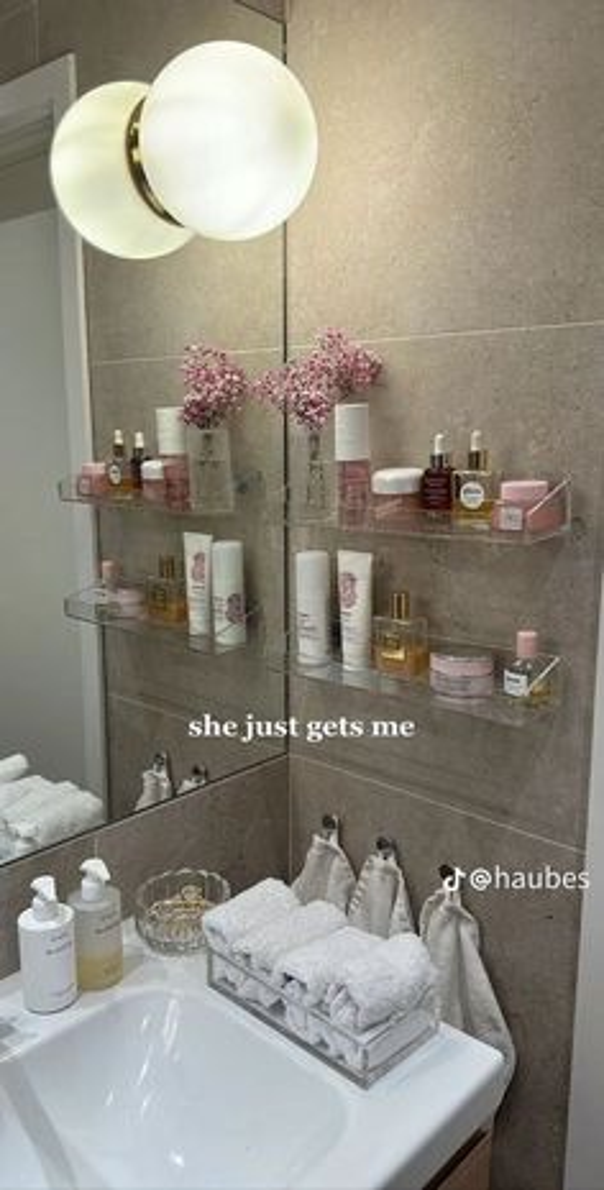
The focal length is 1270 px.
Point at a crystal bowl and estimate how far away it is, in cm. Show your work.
Pixel: (177, 909)
Edges: (147, 940), (216, 873)
Span in the image = √((216 − 147)² + (940 − 873)²) = 96 px
Real span ≈ 13.6 cm
Distance from the camera = focal length × real span / span in the image = 1270 × 13.6 / 96 = 179.9 cm
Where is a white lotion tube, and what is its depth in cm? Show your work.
Pixel: (354, 607)
Edges: (351, 551), (357, 669)
Span in the image = √((357 − 351)² + (669 − 551)²) = 118 px
Real span ≈ 17.0 cm
Distance from the camera = focal length × real span / span in the image = 1270 × 17.0 / 118 = 183.0 cm
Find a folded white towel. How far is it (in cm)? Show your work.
Pixel: (287, 935)
Edges: (239, 958), (339, 909)
Span in the image = √((339 − 239)² + (958 − 909)²) = 111 px
Real span ≈ 14.2 cm
Distance from the camera = focal length × real span / span in the image = 1270 × 14.2 / 111 = 162.5 cm
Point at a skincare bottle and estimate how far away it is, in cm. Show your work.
Pixel: (47, 950)
Edges: (44, 876), (49, 1012)
Span in the image = √((49 − 44)² + (1012 − 876)²) = 136 px
Real span ≈ 17.0 cm
Distance from the camera = focal length × real span / span in the image = 1270 × 17.0 / 136 = 158.8 cm
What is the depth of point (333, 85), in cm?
182.9
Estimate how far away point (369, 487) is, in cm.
178.3
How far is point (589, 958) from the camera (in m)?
1.715
